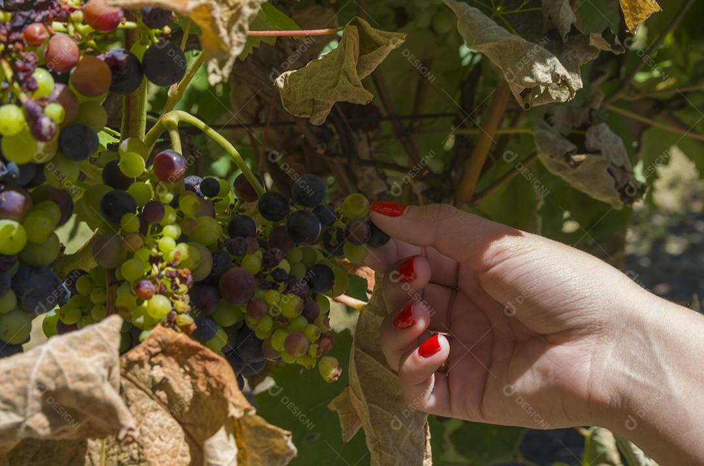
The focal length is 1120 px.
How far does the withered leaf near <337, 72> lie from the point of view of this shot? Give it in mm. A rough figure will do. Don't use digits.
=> Four hundred forty millimetres.
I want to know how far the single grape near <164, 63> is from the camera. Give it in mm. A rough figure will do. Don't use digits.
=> Three hundred eighty millimetres.
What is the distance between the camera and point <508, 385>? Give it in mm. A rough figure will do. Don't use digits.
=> Five hundred forty-one millimetres.
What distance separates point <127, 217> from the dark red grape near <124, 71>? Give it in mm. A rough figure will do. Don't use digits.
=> Forty-nine millimetres.
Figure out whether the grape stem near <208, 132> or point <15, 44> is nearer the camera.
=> Point <15, 44>.
